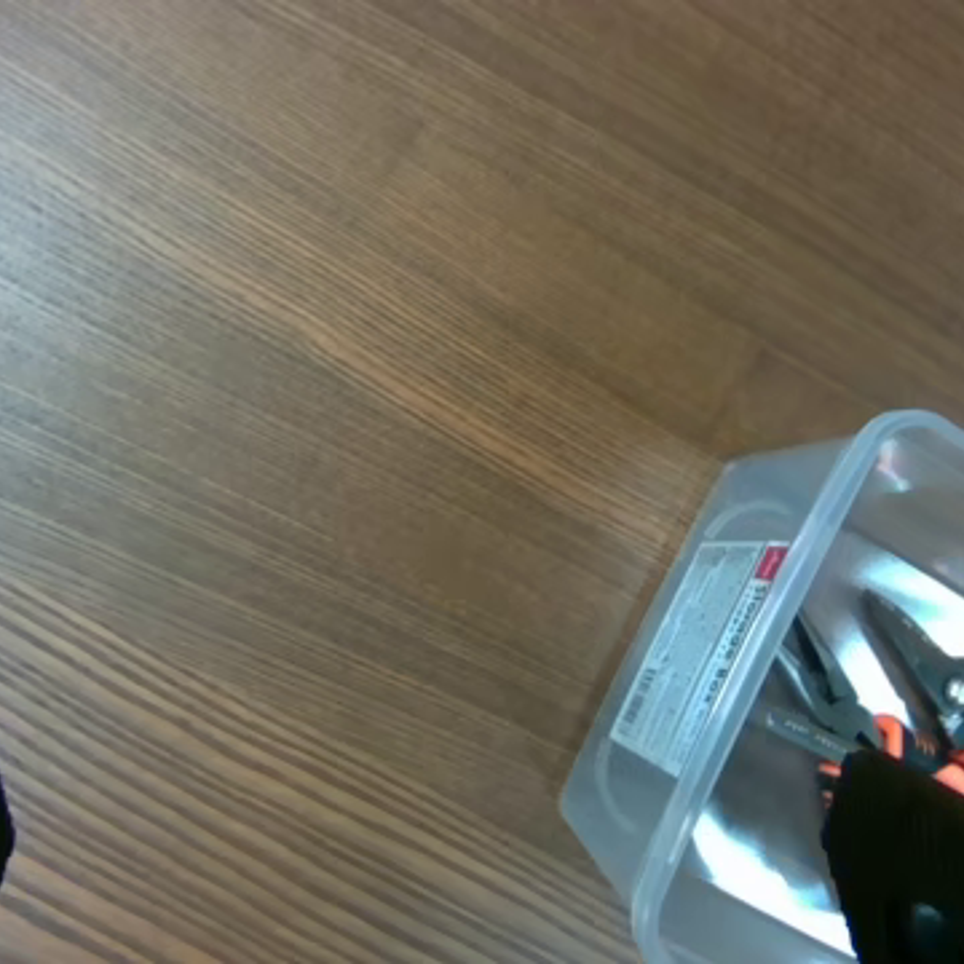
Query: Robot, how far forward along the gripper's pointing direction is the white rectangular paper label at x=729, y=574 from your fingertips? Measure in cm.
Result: Around 17.6 cm.
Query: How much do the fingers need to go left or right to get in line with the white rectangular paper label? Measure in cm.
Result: Right 10.2 cm.
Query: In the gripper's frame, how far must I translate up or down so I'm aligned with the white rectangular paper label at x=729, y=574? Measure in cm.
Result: Down 8.2 cm.
